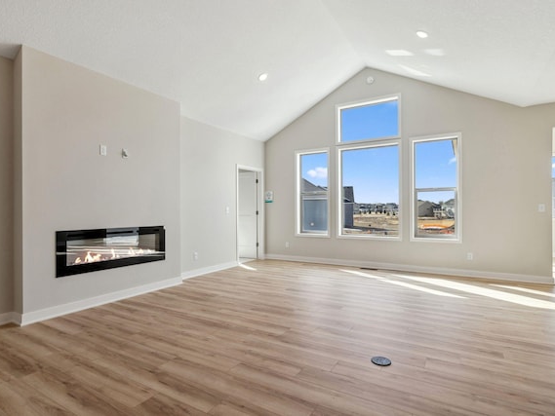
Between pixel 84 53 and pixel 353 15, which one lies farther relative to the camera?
pixel 353 15

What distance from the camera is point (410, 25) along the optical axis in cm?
404

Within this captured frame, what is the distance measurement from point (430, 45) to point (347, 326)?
3.80m

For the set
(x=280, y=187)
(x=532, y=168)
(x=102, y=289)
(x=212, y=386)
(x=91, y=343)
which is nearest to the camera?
(x=212, y=386)

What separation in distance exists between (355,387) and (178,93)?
14.8 feet

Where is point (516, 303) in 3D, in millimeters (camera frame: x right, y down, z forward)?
(2907, 1163, 3999)

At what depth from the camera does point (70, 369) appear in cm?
231

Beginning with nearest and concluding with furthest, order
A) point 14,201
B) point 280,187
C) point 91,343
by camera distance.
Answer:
point 91,343
point 14,201
point 280,187

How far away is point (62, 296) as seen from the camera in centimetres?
356

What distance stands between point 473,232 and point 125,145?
571 cm

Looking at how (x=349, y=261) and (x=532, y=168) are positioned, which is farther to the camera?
(x=349, y=261)

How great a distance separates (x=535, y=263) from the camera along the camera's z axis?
517cm

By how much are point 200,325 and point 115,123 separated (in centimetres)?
282

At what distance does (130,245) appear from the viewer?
4333mm

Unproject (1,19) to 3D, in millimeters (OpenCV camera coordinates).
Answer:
(-2587, -1764, 2930)

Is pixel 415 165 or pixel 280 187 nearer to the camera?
pixel 415 165

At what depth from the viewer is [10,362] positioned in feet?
7.90

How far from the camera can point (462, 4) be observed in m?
3.22

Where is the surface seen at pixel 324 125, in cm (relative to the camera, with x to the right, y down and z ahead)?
(101, -180, 700)

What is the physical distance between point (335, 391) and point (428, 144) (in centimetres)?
526

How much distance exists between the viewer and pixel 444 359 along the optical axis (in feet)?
8.20

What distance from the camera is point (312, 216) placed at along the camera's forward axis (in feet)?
23.8

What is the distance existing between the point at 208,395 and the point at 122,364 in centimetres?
83
